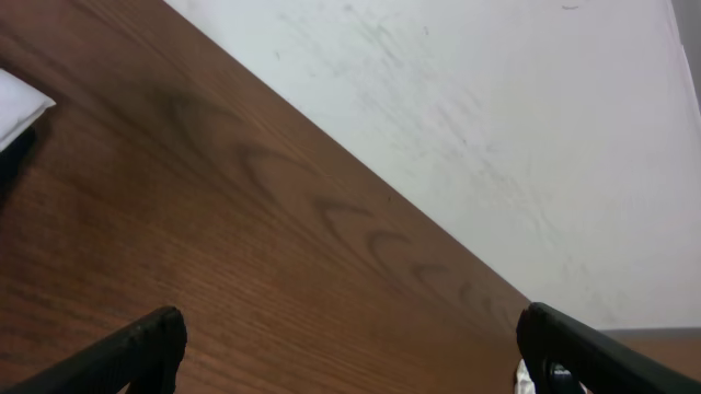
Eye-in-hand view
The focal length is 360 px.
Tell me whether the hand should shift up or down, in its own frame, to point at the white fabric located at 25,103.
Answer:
It's up.
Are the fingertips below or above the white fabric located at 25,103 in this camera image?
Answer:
The fingertips appear below the white fabric located at 25,103 in the camera image.
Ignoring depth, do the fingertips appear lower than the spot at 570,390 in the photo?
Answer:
No.
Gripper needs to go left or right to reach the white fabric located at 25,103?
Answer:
Easy: left.
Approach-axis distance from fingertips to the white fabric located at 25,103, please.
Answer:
Approx. 13.5 cm.
